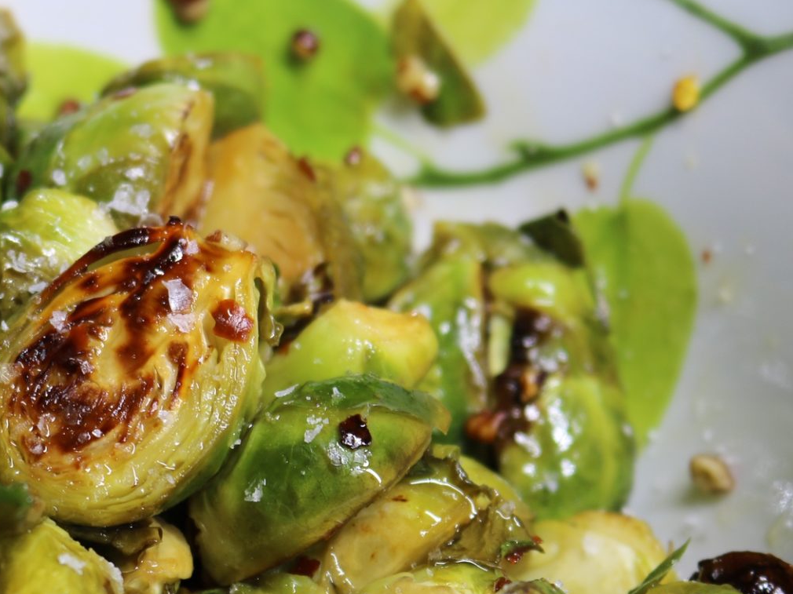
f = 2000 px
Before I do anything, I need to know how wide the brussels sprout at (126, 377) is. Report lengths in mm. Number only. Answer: 33
